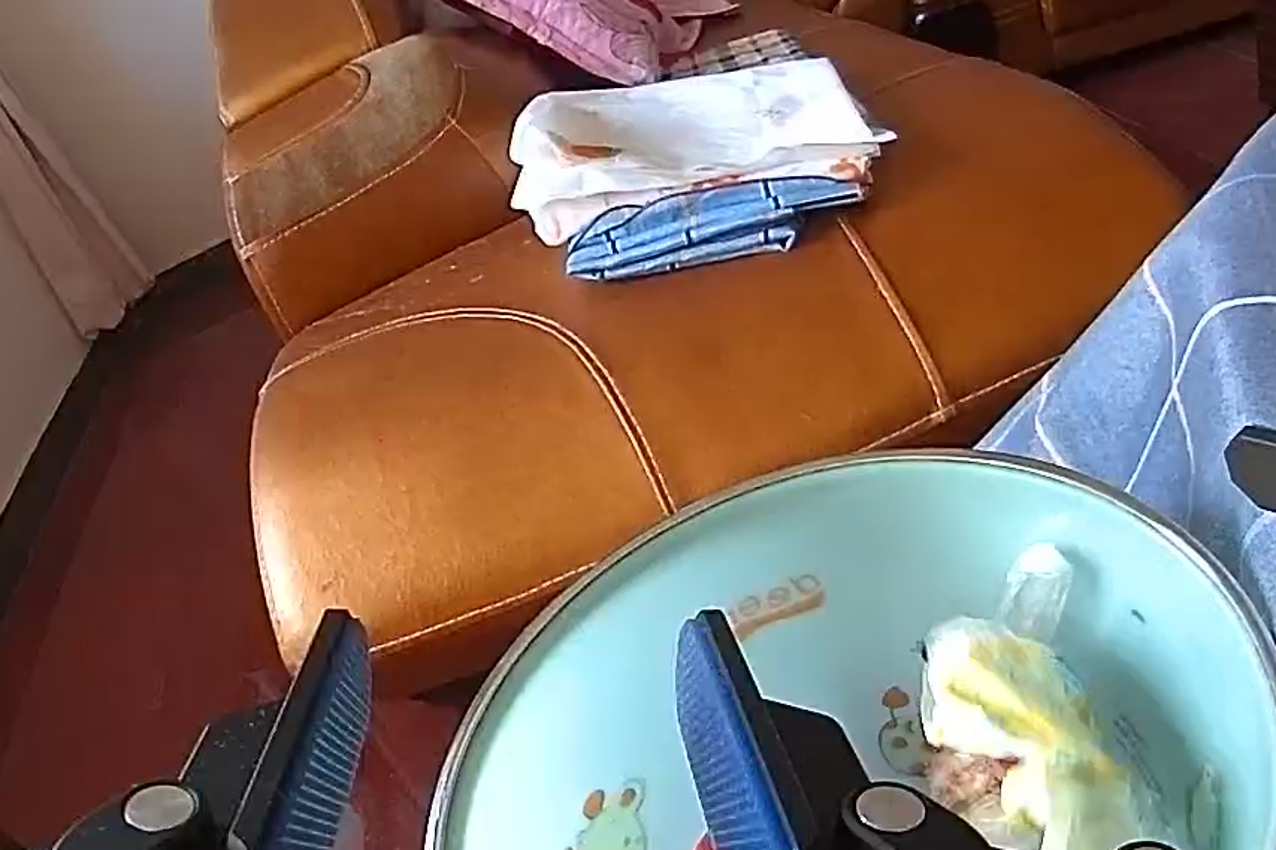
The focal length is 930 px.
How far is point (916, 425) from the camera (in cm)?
71.2
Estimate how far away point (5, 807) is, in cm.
119.7
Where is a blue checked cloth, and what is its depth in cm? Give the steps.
Pixel: (743, 218)
Edge pixels: (565, 254), (863, 196)
Size in pixels = √((863 − 565)² + (254 − 196)²) = 304 px
Physical size ≈ 29.1 cm
Distance = focal length × physical size ÷ size in pixels = 930 × 29.1 ÷ 304 = 89.0 cm
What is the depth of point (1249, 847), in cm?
14.0
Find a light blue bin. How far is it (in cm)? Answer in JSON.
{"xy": [561, 798], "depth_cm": 27.6}
